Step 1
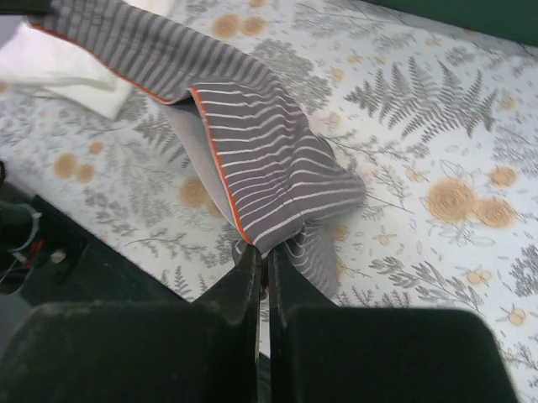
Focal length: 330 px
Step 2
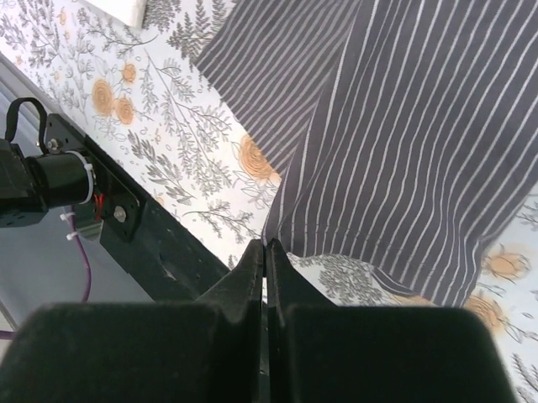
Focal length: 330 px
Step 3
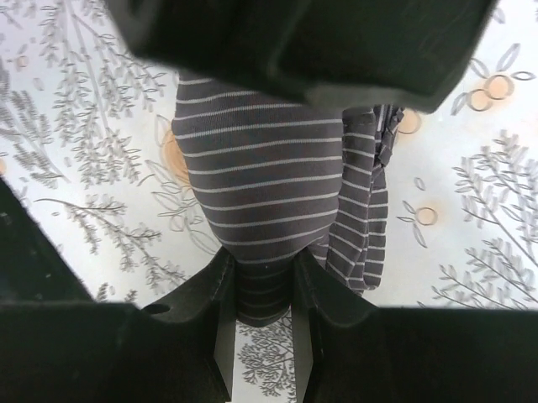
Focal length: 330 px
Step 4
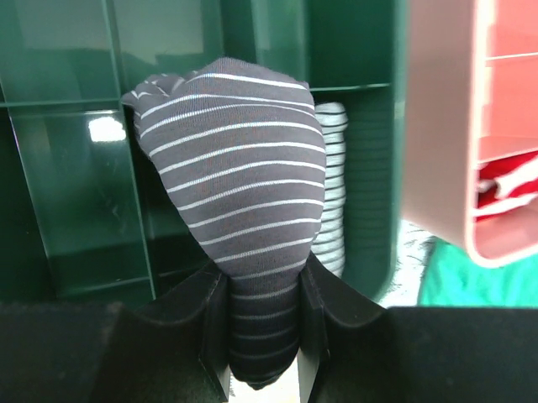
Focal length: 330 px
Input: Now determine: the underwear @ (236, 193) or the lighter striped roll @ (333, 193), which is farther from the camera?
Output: The lighter striped roll.
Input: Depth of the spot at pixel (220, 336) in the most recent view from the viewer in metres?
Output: Roughly 0.084 meters.
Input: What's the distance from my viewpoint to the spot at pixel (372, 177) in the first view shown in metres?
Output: The spot at pixel (372, 177) in the first view shown sits about 0.360 meters away.
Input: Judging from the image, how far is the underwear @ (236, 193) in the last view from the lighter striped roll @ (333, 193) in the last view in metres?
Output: It comes to 0.095 meters.
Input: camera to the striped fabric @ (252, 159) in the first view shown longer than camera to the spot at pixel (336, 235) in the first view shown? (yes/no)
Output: No.
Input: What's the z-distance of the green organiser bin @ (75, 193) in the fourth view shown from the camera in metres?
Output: About 0.187 meters from the camera.
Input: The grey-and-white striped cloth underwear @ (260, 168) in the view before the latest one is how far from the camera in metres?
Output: I'd say 0.105 meters.
